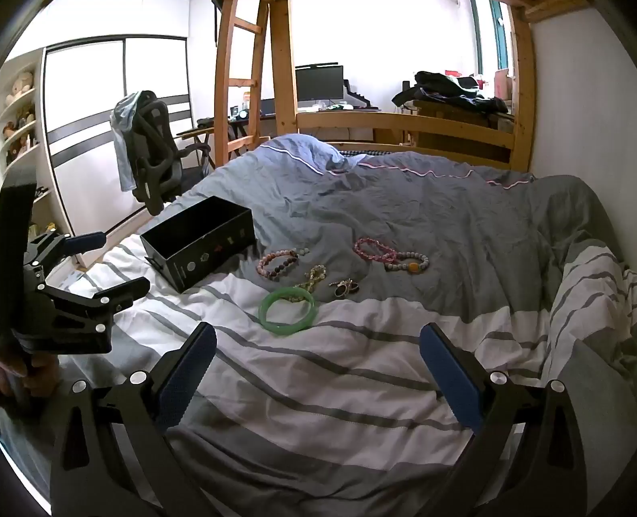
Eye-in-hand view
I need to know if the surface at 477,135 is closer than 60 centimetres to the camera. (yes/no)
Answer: no
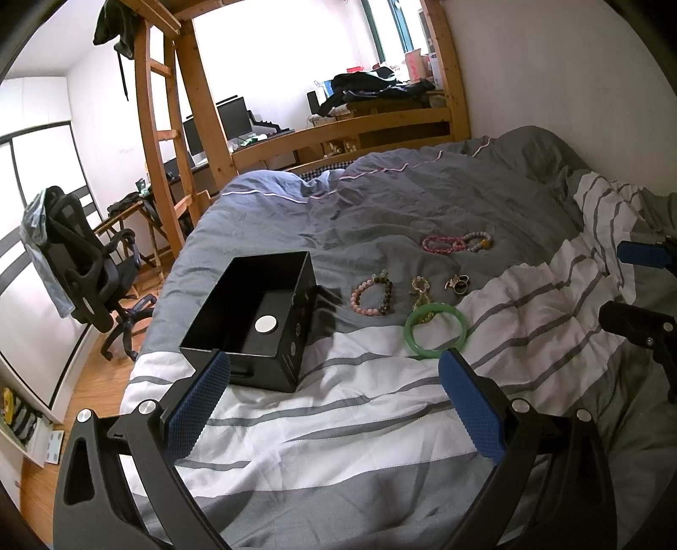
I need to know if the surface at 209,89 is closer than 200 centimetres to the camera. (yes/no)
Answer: yes
